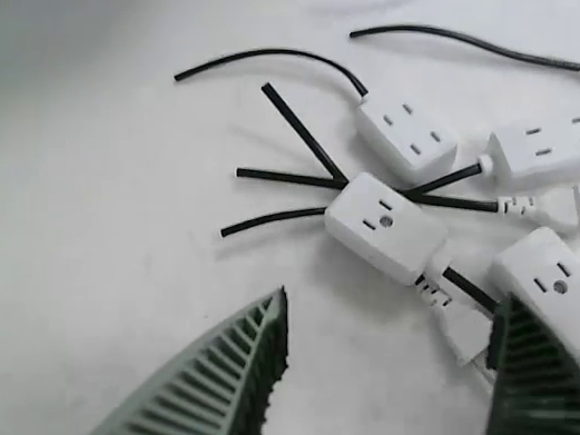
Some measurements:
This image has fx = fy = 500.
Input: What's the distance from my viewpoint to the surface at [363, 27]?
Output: It's about 29.7 cm away.
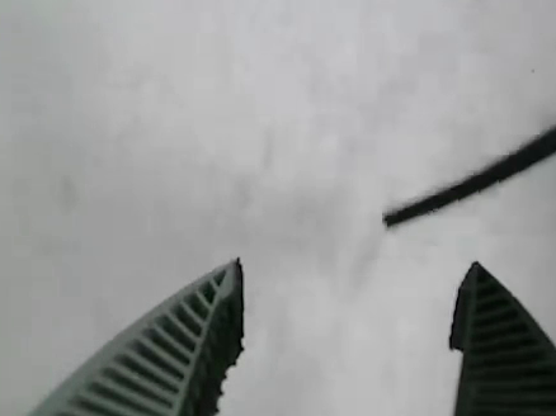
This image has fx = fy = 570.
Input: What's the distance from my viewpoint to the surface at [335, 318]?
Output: It's about 17.1 cm away.
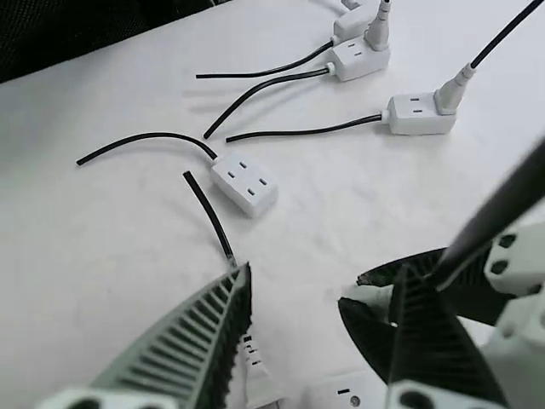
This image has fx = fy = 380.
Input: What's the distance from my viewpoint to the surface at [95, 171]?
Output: It's about 31.6 cm away.
